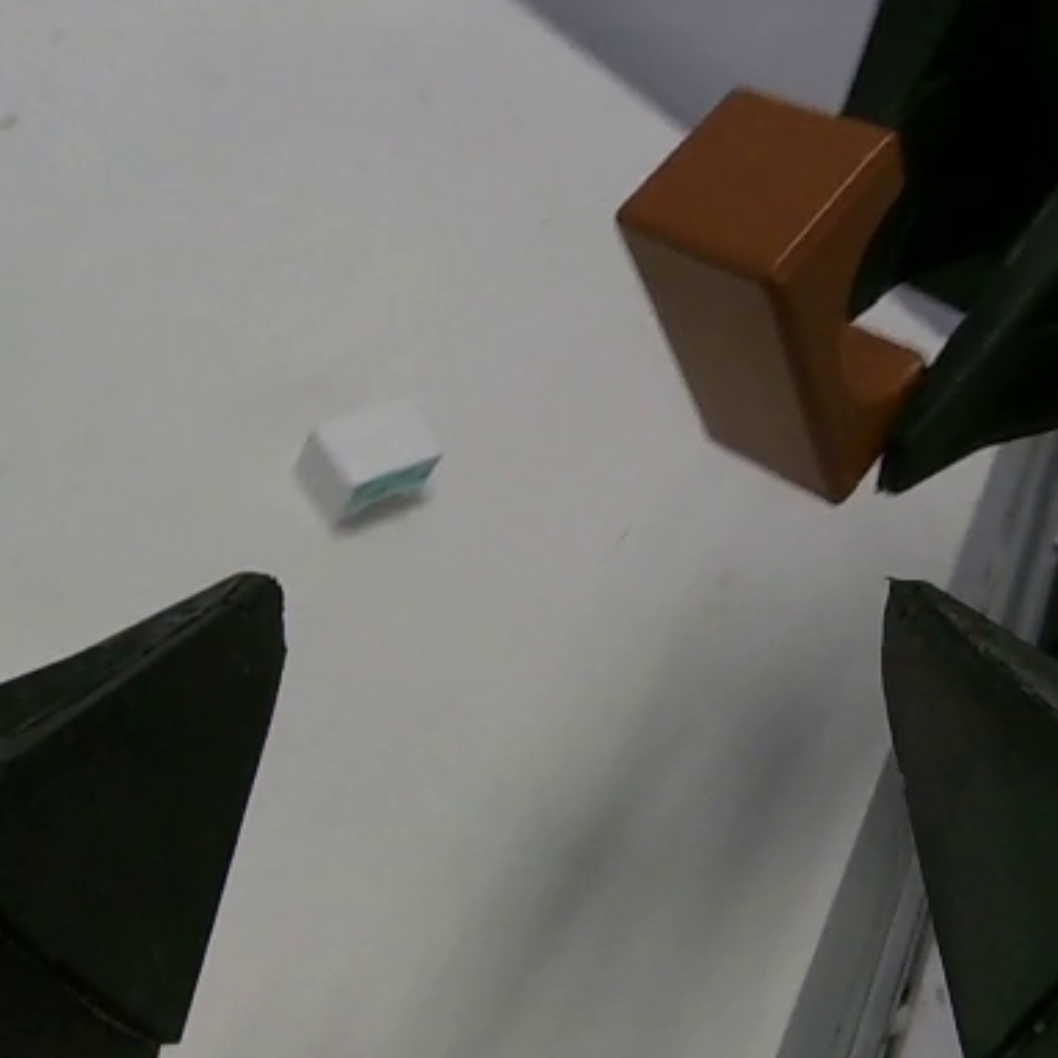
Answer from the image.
To push the whitish block at (368,457) toward the brown arch block at (749,233), should I put my hand on the right or left side of the whitish block at (368,457), as seen from the camera?
a) right b) left
b
Suppose an object were set at the exact midpoint of the whitish block at (368,457) and the brown arch block at (749,233). Would it show up right of the whitish block at (368,457) in the image?
a) yes b) no
a
If two balls were rolled at equal speed straight from the camera, one to the whitish block at (368,457) and one to the brown arch block at (749,233), which object would be hit first, the brown arch block at (749,233) or the whitish block at (368,457)?
a) the brown arch block b) the whitish block
a
